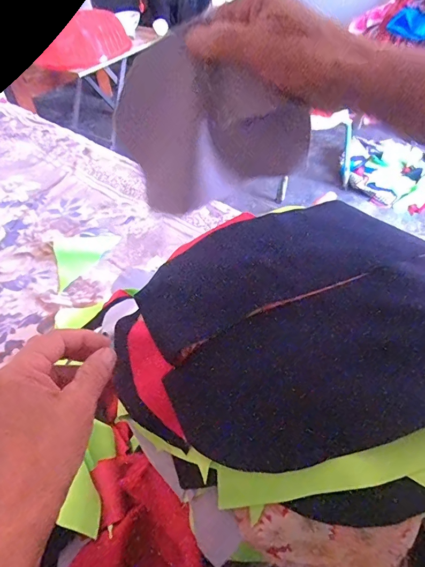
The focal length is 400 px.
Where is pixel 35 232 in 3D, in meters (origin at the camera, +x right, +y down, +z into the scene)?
(-0.424, -0.122, 0.954)

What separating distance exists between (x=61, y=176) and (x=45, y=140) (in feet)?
0.77

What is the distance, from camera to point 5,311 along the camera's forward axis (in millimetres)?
789

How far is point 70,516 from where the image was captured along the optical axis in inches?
16.56

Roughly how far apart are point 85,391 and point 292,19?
0.26m

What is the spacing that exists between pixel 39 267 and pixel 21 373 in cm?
69.3

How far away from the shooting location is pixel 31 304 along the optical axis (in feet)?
2.62

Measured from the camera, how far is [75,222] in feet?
3.20

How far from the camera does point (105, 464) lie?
18.50 inches

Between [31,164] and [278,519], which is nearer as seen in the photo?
[278,519]

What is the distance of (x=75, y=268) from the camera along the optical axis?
0.87m

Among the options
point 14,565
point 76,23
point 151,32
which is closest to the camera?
point 14,565

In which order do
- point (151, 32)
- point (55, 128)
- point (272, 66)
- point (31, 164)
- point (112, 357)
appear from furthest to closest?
point (151, 32) → point (55, 128) → point (31, 164) → point (112, 357) → point (272, 66)

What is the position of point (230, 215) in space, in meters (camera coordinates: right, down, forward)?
(0.044, -0.167, 0.983)

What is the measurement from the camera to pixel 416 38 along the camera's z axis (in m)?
2.27

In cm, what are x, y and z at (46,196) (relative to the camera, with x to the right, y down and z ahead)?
(-44.0, -22.9, 105.7)

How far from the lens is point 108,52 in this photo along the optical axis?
204.6cm

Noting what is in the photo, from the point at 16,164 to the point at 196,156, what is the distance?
1067 mm

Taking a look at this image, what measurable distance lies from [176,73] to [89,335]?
0.20 metres

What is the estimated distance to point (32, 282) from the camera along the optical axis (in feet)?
2.77

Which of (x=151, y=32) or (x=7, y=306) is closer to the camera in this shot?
(x=7, y=306)

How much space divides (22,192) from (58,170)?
0.397 ft

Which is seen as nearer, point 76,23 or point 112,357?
point 112,357
